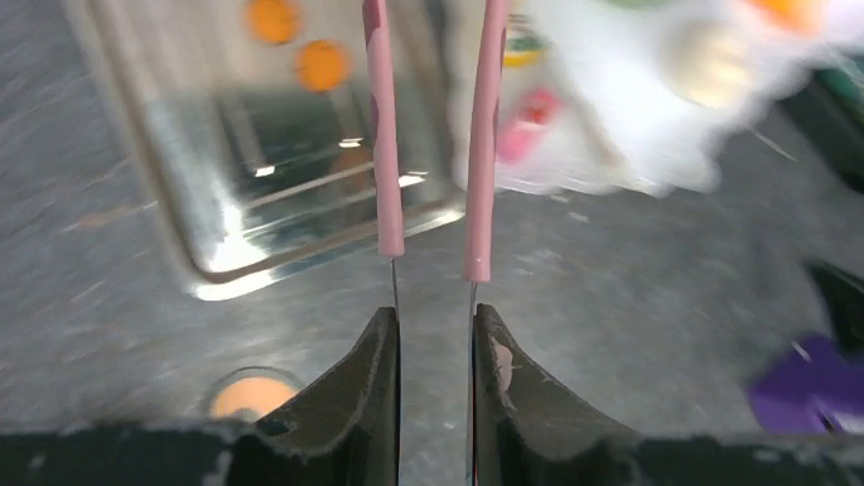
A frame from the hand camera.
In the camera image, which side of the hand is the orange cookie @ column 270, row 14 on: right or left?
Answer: Left
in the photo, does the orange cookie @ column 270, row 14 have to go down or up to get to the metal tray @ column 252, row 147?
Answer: Down
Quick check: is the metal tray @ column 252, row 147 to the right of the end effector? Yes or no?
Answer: No
